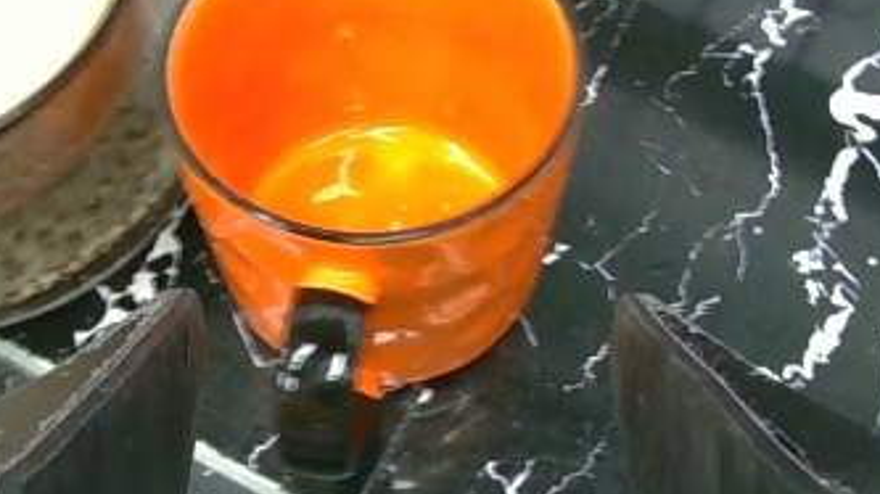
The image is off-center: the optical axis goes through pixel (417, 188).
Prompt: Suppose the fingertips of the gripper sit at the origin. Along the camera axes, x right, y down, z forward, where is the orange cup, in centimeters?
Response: (-1.0, -5.0, 12.1)

